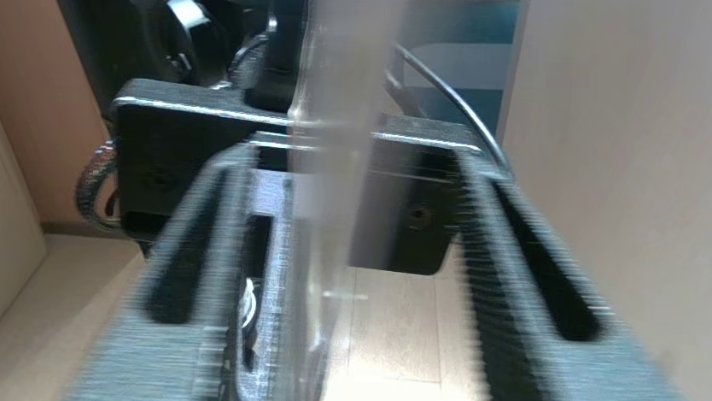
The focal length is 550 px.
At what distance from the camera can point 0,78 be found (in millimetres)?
1217

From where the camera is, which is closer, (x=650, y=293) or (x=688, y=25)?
(x=688, y=25)

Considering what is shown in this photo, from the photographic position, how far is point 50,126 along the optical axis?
1.29 meters

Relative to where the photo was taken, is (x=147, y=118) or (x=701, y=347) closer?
(x=147, y=118)

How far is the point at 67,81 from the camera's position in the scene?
122.9 cm

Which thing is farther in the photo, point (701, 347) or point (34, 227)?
point (34, 227)

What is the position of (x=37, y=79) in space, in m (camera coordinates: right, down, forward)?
(-0.751, -0.284, 1.229)

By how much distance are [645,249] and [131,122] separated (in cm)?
58.6

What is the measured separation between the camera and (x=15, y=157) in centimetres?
133.4

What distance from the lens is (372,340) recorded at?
1252mm

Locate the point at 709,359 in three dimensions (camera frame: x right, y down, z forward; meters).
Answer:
(0.301, 0.136, 0.504)

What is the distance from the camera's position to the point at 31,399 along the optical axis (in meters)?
1.12

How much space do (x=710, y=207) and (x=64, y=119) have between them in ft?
4.25

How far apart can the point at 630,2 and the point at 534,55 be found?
0.30 meters

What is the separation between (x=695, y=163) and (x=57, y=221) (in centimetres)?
145.6

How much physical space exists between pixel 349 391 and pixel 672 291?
0.74 meters

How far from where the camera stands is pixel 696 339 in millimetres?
524

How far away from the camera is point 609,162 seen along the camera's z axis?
2.288 feet

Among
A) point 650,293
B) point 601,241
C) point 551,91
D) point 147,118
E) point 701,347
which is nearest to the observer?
point 147,118

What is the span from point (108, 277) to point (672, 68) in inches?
52.03

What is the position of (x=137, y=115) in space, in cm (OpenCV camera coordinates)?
(-6.9, -2.7, 16.7)

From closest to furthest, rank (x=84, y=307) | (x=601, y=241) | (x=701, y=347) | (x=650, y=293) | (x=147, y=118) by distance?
(x=147, y=118) < (x=701, y=347) < (x=650, y=293) < (x=601, y=241) < (x=84, y=307)

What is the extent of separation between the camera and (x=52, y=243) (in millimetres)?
1524
